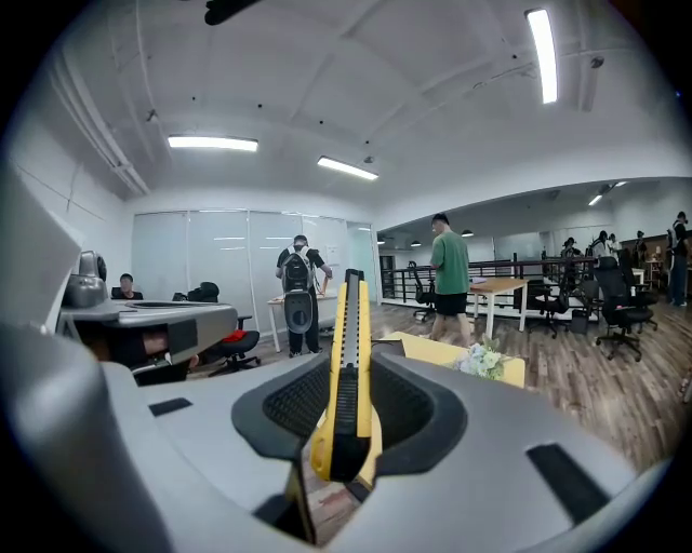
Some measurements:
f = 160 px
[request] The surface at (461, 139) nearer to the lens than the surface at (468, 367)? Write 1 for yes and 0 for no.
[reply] 0
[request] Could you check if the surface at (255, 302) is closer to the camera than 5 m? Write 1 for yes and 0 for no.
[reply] 1
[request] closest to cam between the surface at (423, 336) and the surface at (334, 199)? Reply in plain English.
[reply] It looks like the surface at (423, 336) is nearer.
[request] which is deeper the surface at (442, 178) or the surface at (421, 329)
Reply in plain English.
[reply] My answer is the surface at (442, 178).
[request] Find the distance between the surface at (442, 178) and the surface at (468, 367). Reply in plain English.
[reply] Roughly 4.06 m in a straight line.
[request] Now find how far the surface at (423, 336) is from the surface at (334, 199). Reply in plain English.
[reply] roughly 3.83 m
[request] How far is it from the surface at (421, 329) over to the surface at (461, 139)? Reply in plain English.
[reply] Roughly 3.98 m in a straight line.
